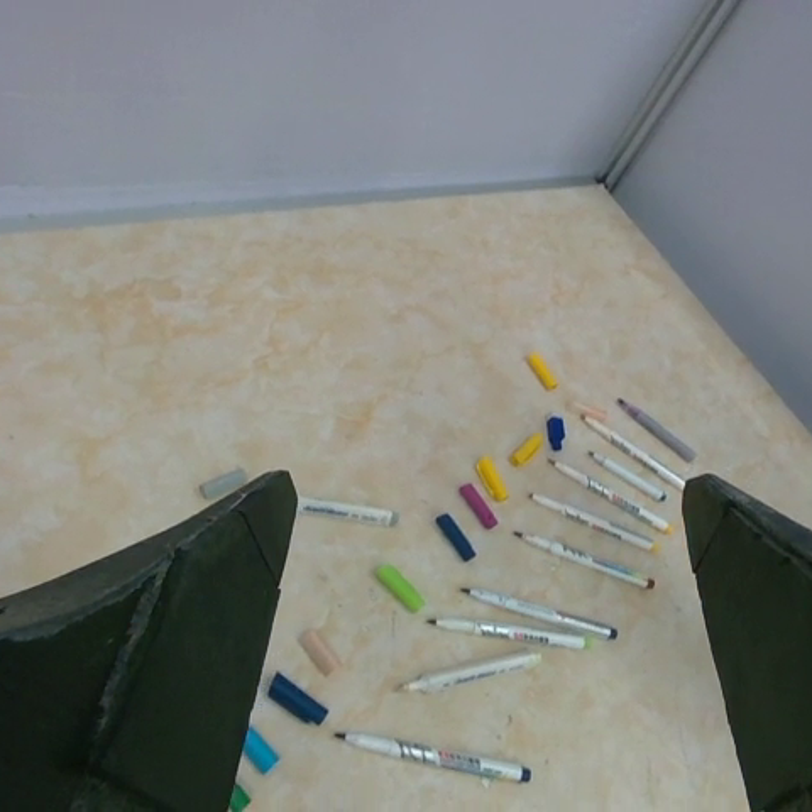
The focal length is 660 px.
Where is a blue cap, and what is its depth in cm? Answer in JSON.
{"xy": [285, 692], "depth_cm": 41.0}
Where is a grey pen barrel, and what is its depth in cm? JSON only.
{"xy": [657, 430], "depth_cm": 69.8}
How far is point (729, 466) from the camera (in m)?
0.723
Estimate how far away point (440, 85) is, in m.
0.698
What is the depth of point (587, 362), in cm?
72.4
